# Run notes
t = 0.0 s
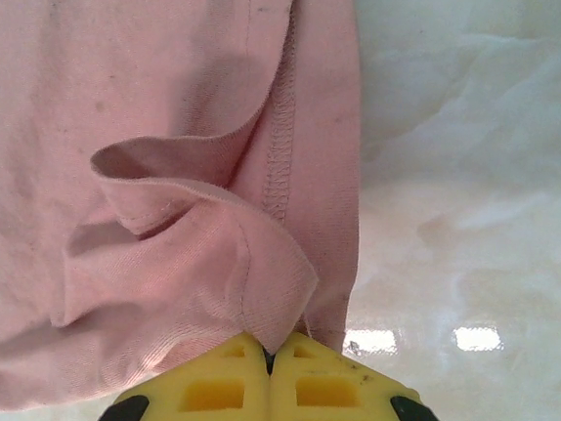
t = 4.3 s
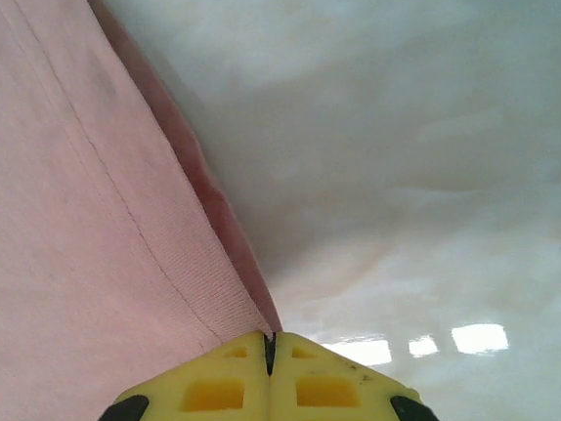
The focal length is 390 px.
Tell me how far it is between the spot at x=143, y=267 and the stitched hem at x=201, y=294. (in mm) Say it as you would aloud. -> Twenty-three millimetres.
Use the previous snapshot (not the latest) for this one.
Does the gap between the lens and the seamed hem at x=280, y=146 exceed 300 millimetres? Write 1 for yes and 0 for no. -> 0
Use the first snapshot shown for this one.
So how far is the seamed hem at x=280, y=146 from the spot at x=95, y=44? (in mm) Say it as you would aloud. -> Ninety-nine millimetres.
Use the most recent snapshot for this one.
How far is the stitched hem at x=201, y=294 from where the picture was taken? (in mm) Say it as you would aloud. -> One hundred thirty millimetres.
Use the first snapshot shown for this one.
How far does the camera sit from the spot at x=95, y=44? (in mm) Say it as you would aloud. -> One hundred sixty-one millimetres.
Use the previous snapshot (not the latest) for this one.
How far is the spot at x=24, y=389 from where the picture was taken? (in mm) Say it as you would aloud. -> One hundred ninety-two millimetres.
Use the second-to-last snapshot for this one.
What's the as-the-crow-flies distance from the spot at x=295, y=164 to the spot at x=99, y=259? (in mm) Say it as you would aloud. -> Eighty-eight millimetres.
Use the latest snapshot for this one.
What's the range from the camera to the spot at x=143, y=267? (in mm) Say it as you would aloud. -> One hundred thirty-two millimetres.
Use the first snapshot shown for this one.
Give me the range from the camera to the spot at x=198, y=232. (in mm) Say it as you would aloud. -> One hundred twenty-eight millimetres.
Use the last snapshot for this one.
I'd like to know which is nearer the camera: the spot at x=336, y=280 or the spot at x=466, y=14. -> The spot at x=466, y=14.
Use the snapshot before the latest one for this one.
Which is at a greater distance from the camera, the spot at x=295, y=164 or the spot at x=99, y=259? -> The spot at x=99, y=259.
